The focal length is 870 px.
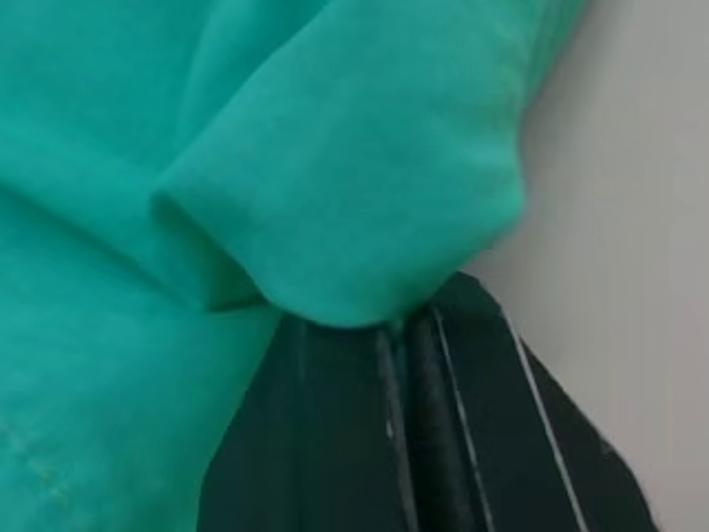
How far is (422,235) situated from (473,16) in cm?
1.9

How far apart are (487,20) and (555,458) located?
36mm

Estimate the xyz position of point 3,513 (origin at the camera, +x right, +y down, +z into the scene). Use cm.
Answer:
(-3.0, 2.1, 7.3)

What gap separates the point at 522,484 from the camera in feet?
0.21

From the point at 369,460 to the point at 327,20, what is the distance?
0.04m

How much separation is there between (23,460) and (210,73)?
4.4 cm

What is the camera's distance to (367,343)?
71 mm

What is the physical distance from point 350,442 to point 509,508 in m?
0.01

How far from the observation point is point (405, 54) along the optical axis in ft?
0.24

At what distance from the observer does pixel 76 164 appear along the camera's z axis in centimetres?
9.0

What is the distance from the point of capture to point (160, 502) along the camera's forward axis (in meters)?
0.08

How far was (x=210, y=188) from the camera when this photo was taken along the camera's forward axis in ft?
0.25

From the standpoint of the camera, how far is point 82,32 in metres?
0.09

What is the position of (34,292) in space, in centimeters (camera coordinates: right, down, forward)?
(-3.2, 0.3, 8.4)

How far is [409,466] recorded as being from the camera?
70 millimetres

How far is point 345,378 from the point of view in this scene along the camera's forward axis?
7.0 centimetres

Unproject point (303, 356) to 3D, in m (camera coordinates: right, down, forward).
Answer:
(-0.004, 0.007, 0.070)
